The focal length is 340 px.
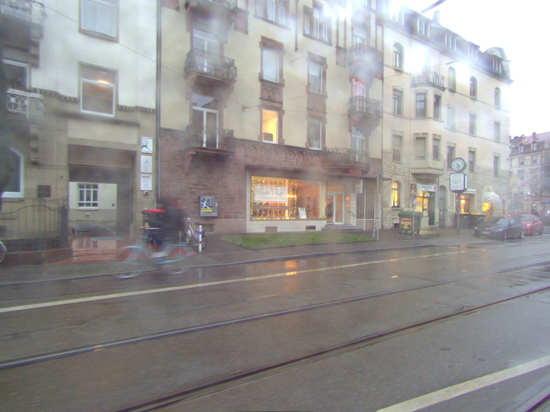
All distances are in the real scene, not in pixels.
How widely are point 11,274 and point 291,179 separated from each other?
1604 centimetres

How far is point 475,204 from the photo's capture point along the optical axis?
110 feet

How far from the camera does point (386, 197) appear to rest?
25847mm

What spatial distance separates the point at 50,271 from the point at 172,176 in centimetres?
928

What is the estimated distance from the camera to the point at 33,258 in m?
8.69

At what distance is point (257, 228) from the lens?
19.4 m

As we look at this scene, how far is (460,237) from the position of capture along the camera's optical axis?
20835mm

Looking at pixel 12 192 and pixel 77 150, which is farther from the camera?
pixel 77 150

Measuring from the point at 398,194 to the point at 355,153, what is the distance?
5.55 metres

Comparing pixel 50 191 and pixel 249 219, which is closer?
pixel 50 191

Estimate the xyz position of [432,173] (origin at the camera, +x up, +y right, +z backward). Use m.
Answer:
(2.55, 13.03, -28.02)

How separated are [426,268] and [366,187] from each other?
53.5 feet

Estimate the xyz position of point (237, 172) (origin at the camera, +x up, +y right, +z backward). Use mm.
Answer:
(1752, -2052, -18685)

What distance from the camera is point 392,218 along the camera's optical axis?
26.2 m

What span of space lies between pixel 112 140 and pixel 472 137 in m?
32.4

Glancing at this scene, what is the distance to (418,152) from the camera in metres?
27.2

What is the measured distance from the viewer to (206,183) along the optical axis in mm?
17659

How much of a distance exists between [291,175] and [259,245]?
884 centimetres

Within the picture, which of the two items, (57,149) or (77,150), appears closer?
(57,149)

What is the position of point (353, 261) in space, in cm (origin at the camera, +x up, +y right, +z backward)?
(-159, 236, -1012)

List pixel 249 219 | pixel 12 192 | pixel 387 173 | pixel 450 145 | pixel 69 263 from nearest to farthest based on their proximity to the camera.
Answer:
pixel 69 263
pixel 12 192
pixel 249 219
pixel 387 173
pixel 450 145

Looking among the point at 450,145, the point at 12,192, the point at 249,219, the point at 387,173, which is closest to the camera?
the point at 12,192

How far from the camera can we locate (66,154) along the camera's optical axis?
14.8 metres
